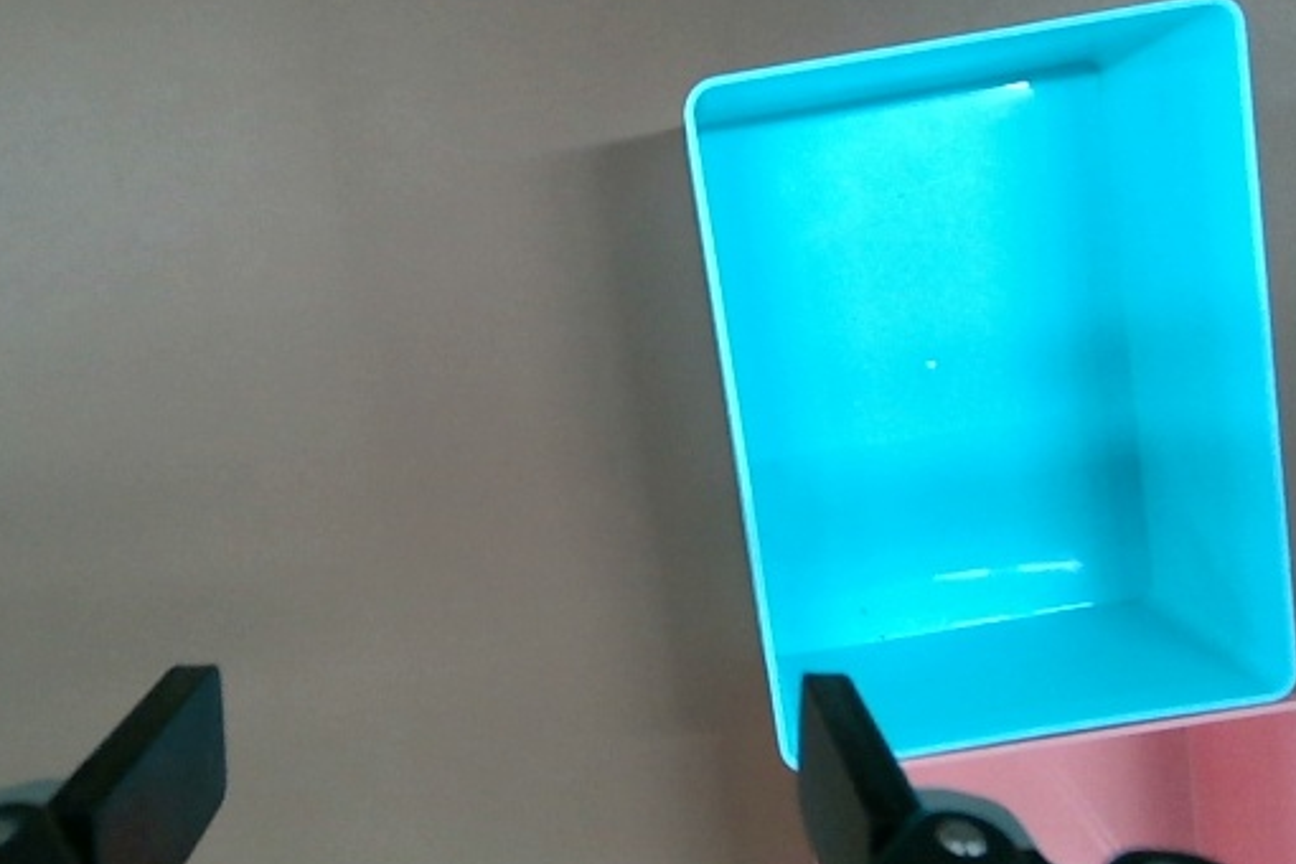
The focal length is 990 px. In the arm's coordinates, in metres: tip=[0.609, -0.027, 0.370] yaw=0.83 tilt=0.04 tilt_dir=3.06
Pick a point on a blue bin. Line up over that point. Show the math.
Blue bin: pixel (982, 245)
Where the gripper would land: (574, 387)
Gap right in the image ≈ 0.219 m
Gap up in the image ≈ 0.076 m
Image right, in the arm's axes = (cos(yaw), sin(yaw)) = (cos(0.83), sin(0.83)) = (0.675, 0.738)
Image up, in the arm's axes = (-sin(yaw), cos(yaw)) = (-0.738, 0.675)
Move = gap right * image right + gap up * image up = 0.219 * (0.675, 0.738) + 0.076 * (-0.738, 0.675) = (0.092, 0.213) m
New position = tip + move = (0.609, -0.027) + (0.092, 0.213) = (0.701, 0.186) m
Distance to move = sqrt(0.092^2 + 0.213^2) = 0.232 m
Lined up to begin with (within 0.02 m)? 0.232 >= 0.02, so no
